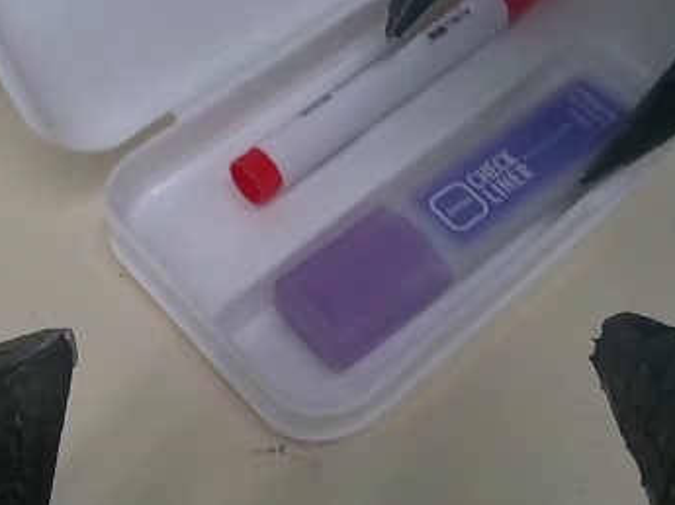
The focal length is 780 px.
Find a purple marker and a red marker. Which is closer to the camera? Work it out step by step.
Purple marker: at (382, 271), depth ≈ 18.0 cm
Red marker: at (347, 112), depth ≈ 21.6 cm
Compare the depths: 18.0 < 21.6
Closer to the camera: purple marker
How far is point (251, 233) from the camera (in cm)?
20.2
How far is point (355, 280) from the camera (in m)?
0.179
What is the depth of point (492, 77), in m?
0.224
